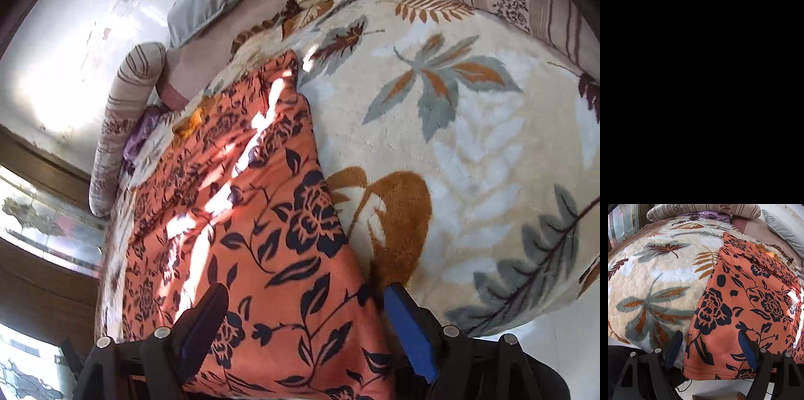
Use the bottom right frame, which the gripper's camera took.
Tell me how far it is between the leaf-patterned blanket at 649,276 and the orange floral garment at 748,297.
~0.194 meters
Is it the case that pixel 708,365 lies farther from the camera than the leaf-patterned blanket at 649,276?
no
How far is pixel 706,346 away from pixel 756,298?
~0.129 meters
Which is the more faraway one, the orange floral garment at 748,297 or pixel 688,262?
pixel 688,262
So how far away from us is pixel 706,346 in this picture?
~0.116 meters
